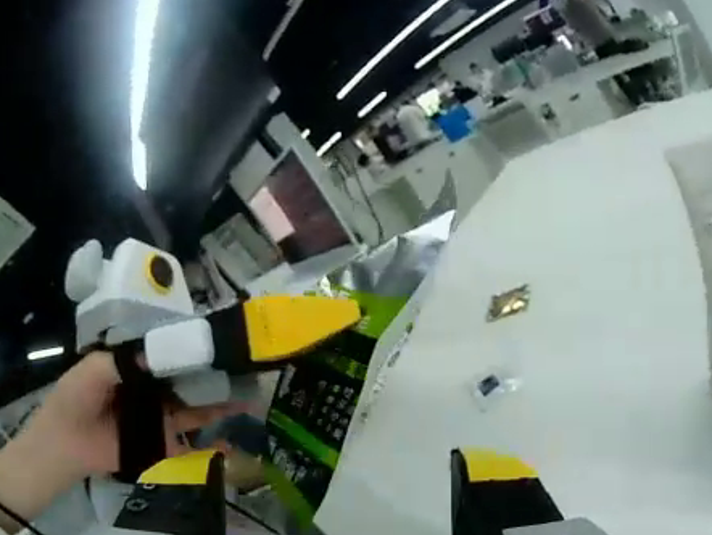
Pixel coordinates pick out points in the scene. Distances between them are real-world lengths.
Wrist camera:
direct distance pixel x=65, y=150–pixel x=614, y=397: 307.6 centimeters
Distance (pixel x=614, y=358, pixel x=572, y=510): 15.0 centimeters
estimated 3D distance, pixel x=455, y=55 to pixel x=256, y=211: 548.0 centimeters
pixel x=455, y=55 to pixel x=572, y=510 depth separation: 456.2 centimeters
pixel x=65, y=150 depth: 179.4 centimeters
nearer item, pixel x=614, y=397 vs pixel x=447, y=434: pixel x=614, y=397
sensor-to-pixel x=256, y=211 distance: 88.3 centimeters
